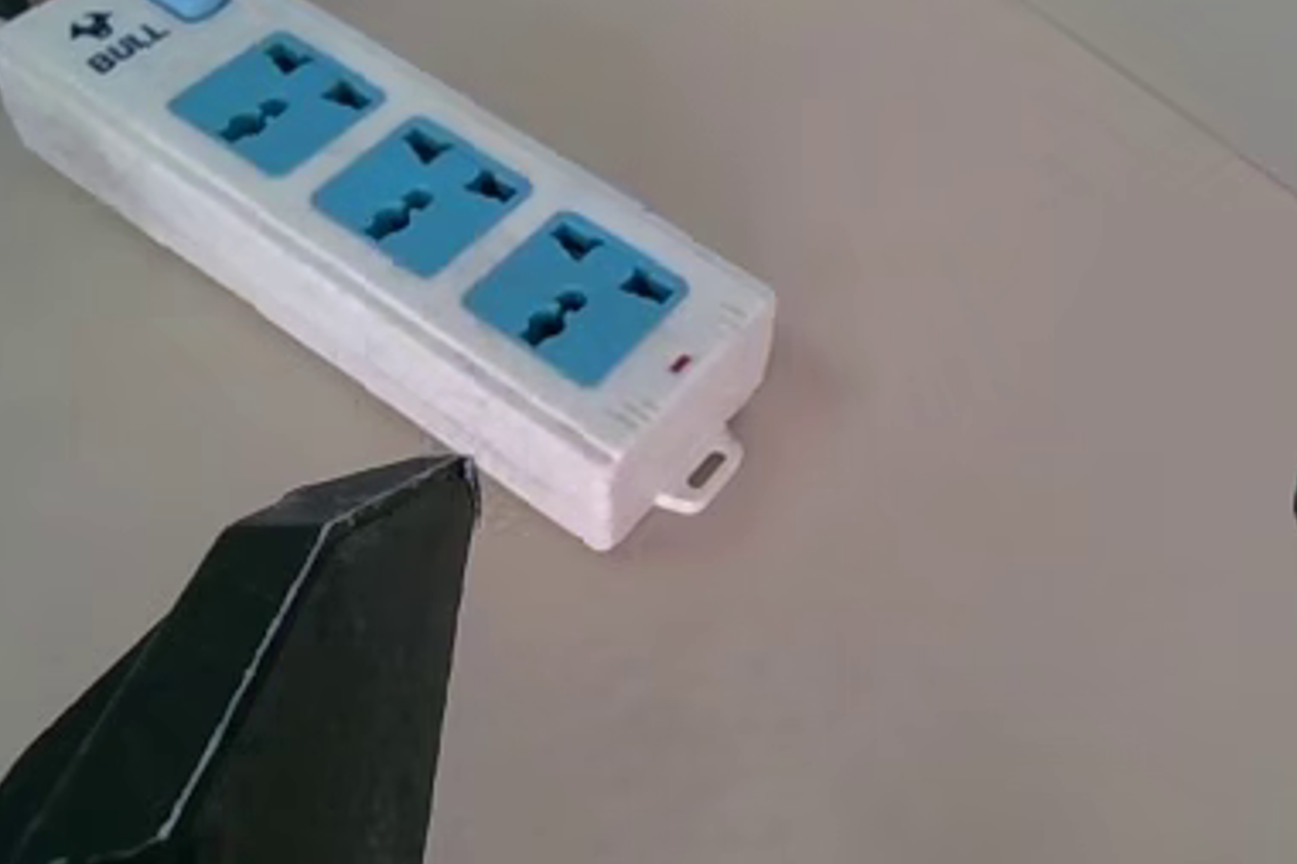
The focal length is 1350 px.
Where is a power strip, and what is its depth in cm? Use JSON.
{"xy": [517, 305], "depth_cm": 26.2}
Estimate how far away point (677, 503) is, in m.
0.281
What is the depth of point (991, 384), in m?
0.312
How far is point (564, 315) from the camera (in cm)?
26.2
